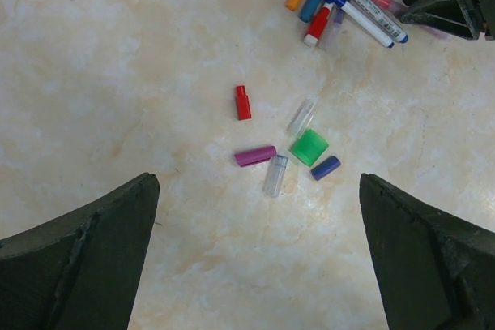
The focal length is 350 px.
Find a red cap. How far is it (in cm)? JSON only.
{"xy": [241, 94], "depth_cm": 34.4}
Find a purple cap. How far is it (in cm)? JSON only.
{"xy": [260, 155], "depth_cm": 34.9}
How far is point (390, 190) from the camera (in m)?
0.120
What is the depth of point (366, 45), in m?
0.372
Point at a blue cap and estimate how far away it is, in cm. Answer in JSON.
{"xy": [329, 165], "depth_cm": 36.1}
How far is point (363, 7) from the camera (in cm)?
35.6
